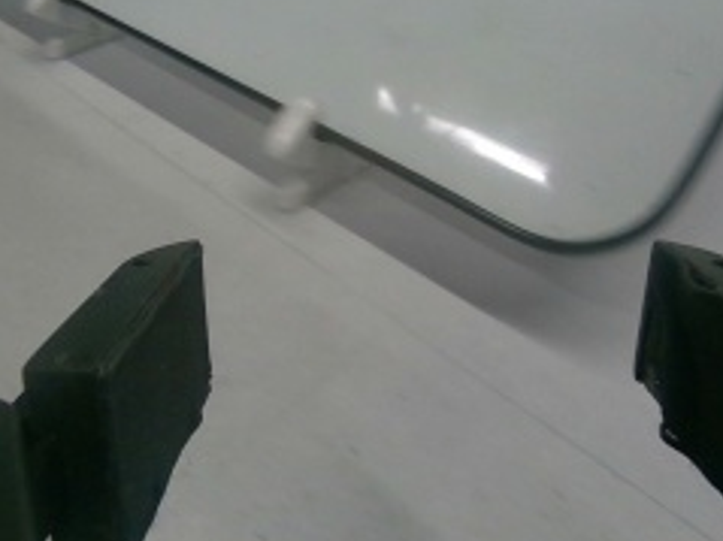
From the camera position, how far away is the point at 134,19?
0.891 feet

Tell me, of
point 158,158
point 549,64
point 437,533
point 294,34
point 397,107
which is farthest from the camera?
point 158,158

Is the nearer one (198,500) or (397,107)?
(198,500)

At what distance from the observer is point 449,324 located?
19.9 cm

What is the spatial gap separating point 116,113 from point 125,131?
0.63 inches

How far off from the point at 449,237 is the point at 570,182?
55mm

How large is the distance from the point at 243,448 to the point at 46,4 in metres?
0.240

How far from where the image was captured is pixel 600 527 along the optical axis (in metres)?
0.156

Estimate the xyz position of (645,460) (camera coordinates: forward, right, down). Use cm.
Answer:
(16.7, 7.2, 4.8)

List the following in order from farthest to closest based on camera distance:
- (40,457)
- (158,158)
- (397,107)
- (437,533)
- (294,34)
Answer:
1. (158,158)
2. (294,34)
3. (397,107)
4. (437,533)
5. (40,457)

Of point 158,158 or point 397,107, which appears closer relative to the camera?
point 397,107

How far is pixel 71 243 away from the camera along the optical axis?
0.745 feet

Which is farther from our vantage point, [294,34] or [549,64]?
[294,34]

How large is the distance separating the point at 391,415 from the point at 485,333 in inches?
1.55

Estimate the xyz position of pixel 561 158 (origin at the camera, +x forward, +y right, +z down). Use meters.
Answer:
(0.181, 0.055, -0.031)

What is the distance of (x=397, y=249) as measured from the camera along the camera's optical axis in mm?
221

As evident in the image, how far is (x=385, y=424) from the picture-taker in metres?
0.176

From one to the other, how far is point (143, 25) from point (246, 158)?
74 millimetres

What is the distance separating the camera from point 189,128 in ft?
0.897

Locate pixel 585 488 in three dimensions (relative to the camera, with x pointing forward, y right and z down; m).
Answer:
(0.163, 0.055, 0.054)

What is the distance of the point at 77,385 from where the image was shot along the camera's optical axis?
0.067 m

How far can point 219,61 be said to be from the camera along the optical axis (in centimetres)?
24.5

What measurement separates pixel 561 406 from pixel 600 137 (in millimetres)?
74
